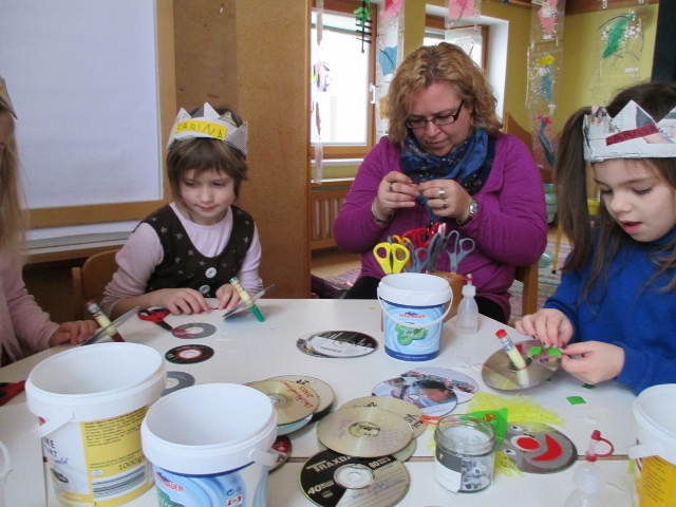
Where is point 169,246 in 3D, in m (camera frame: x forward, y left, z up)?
(1.39, 0.45, 0.02)

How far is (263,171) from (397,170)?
68 cm

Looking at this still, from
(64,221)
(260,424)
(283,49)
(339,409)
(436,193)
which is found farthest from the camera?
(283,49)

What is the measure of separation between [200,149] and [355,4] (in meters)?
3.18

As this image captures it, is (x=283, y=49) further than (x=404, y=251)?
Yes

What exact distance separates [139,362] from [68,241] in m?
1.22

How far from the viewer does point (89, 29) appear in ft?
5.15

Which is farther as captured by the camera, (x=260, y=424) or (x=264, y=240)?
(x=264, y=240)

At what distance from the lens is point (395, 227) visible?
60.0 inches

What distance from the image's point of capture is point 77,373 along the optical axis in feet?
1.92

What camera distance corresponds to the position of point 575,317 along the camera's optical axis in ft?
3.43

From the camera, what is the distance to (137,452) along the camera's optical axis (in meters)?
0.51

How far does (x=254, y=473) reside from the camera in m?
0.44

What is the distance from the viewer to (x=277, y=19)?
1.98m

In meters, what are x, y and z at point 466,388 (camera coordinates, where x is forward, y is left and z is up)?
(0.77, -0.19, -0.20)

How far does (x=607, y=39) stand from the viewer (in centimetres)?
486

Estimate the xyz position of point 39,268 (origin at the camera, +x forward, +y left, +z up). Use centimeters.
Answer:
(170, 96, -5)

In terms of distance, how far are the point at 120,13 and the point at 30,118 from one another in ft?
1.41

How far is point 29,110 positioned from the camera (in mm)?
1500

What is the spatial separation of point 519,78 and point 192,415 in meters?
5.50

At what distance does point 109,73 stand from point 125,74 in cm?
5

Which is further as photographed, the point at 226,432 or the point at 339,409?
the point at 339,409

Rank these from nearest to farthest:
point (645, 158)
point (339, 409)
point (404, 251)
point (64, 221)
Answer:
point (339, 409) → point (645, 158) → point (404, 251) → point (64, 221)
